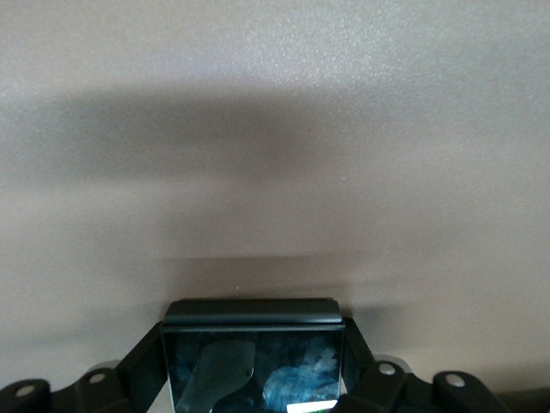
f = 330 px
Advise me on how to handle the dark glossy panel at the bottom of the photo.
Touch it only gently and by its edges, to avoid scratching or smudging the shiny surface.
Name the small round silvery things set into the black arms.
Screw or bolt heads
In terms of distance from the camera, does pixel (93,97) exceed the spot near (254,366)? Reply YES or NO.
NO
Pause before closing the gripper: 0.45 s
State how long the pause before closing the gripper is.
The pause before closing the gripper is 0.45 s.
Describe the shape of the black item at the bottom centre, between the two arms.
Roughly rectangular
